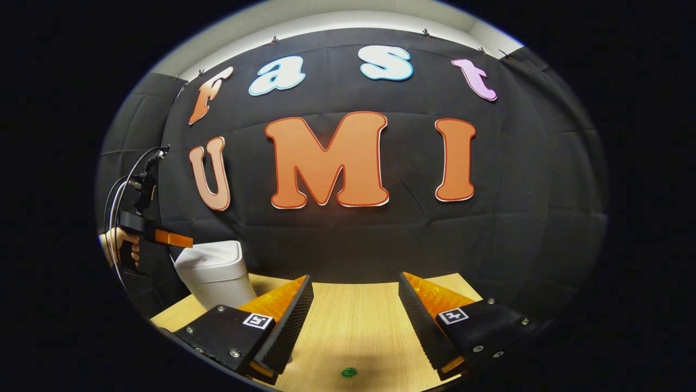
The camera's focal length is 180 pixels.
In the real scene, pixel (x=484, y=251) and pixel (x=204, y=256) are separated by one thousand one hundred thirty-four millimetres, point to point.
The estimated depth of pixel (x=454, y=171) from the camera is five hundred forty-six millimetres.
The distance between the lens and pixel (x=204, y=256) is three hundred sixty-one millimetres.
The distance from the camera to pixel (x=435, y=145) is five hundred thirty-one millimetres.
